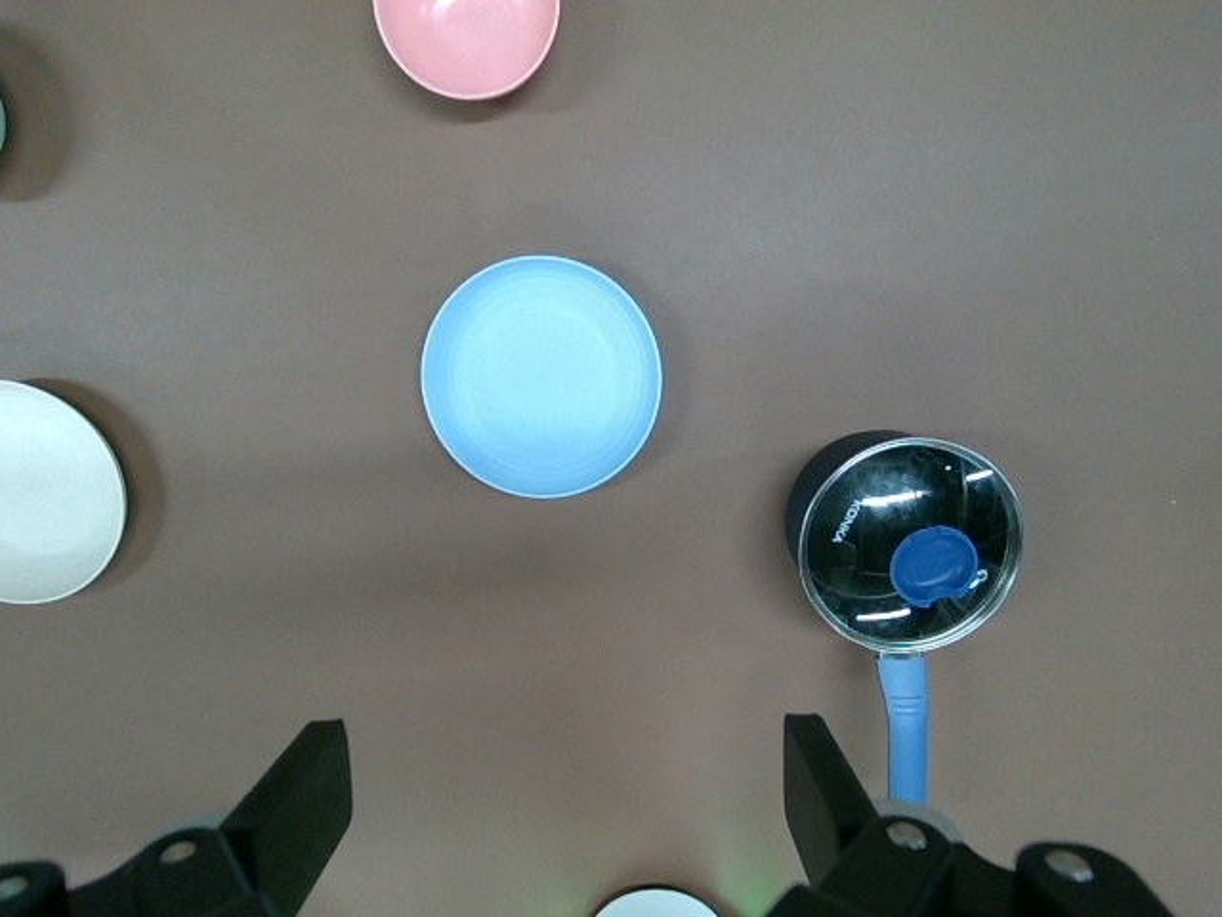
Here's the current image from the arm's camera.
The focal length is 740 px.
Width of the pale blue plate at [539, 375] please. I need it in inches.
Roughly 7.8 inches.
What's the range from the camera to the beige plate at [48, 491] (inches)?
Roughly 24.8 inches.
